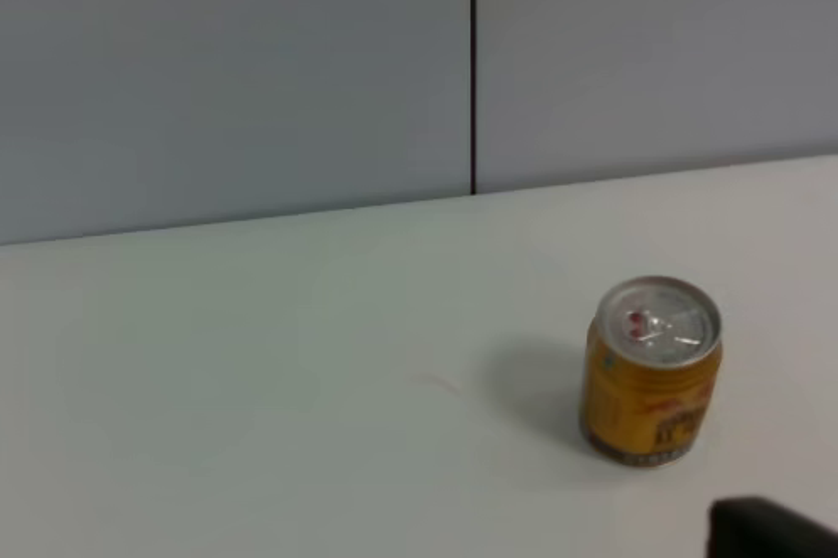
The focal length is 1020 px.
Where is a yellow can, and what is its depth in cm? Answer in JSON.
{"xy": [656, 326], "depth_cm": 51.7}
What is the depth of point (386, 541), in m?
0.56
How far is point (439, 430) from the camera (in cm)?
60.1
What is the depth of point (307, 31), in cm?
63.7
